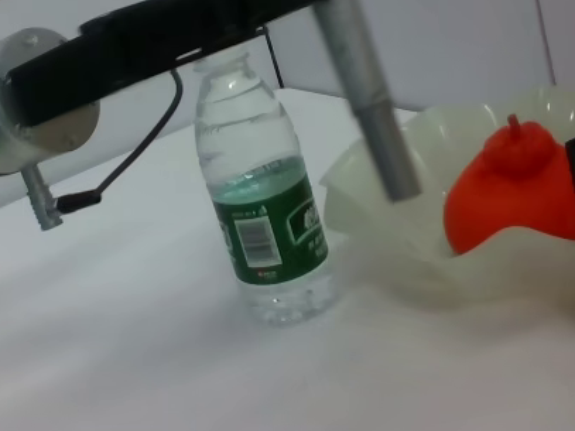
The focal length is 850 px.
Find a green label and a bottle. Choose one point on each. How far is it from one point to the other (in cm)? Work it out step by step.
Green label: at (273, 236), depth ≈ 49.1 cm
Bottle: at (247, 146), depth ≈ 48.4 cm
Gap in the image plane ≈ 5.4 cm
Depth gap = 49.1 - 48.4 = 0.7 cm
Distance = √(gap in the image plane² + depth gap²) = √(5.4² + 0.7²) = 5.4 cm
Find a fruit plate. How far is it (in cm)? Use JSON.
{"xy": [396, 248], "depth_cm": 46.1}
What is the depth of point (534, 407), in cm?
38.3
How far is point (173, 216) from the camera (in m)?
0.73
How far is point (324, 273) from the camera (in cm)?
50.9
